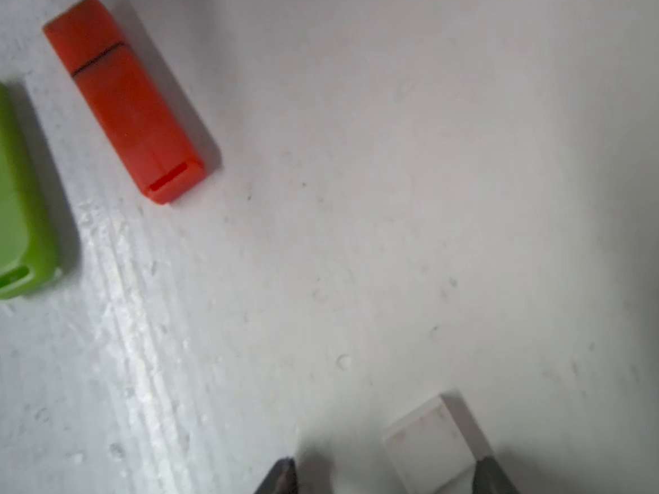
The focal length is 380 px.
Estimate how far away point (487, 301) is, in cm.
10.1
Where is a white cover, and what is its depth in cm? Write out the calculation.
Pixel: (431, 444)
Endpoints: (394, 467), (460, 431)
Size in the image = √((460 - 394)² + (467 - 431)²) = 75 px
True size ≈ 1.9 cm
Depth = focal length × true size / size in the image = 380 × 1.9 / 75 = 9.6 cm
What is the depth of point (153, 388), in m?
0.100
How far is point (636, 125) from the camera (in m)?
0.105
